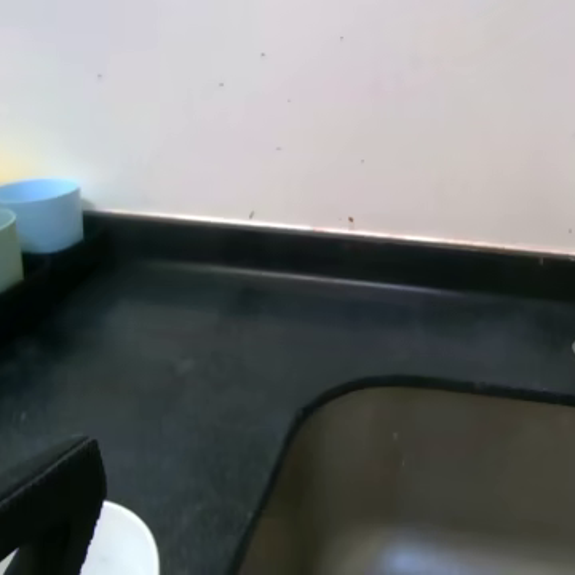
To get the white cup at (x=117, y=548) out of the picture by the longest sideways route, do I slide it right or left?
Right.
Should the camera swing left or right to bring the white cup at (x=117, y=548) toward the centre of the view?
Left.
